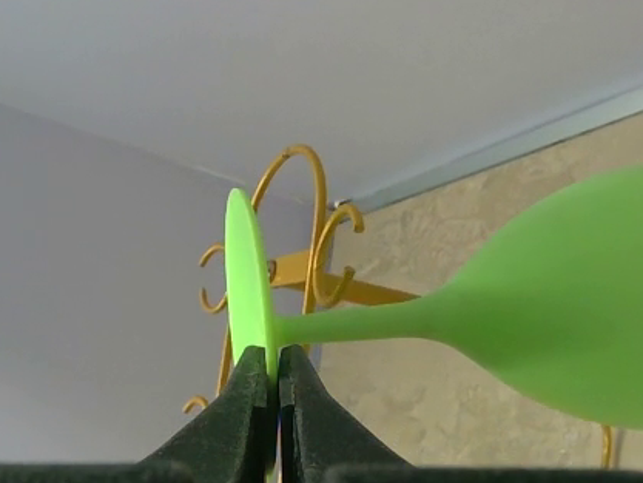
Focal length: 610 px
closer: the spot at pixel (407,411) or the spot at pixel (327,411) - The spot at pixel (327,411).
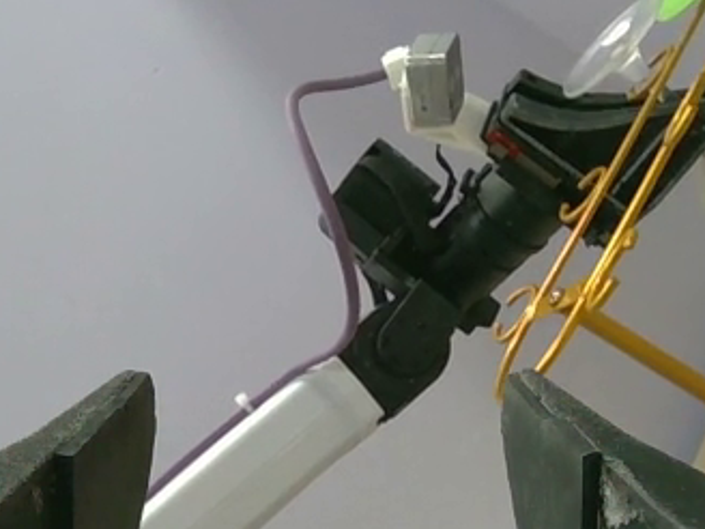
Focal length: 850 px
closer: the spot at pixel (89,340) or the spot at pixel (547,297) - The spot at pixel (547,297).
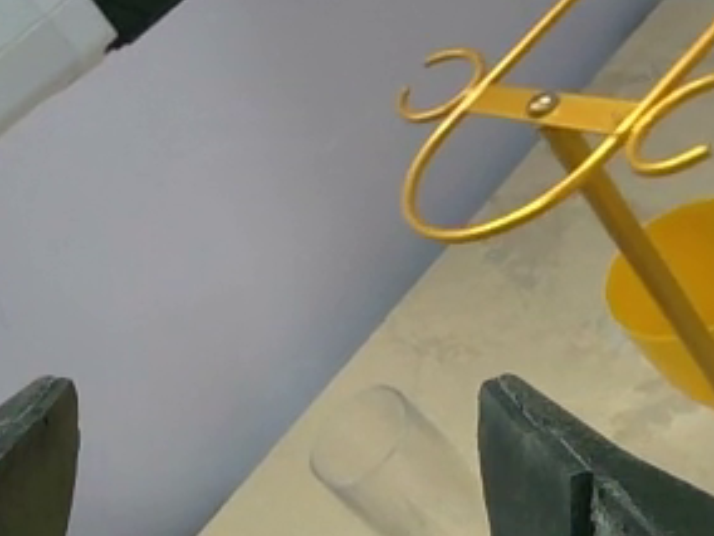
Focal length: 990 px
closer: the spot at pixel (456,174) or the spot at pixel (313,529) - The spot at pixel (313,529).
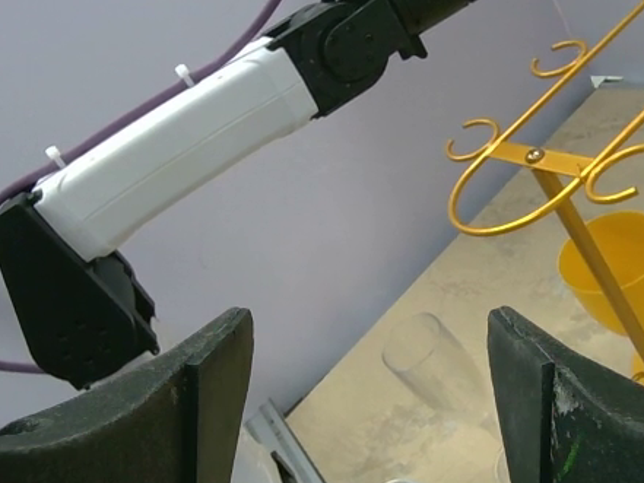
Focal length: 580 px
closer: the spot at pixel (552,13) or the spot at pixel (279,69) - The spot at pixel (279,69).
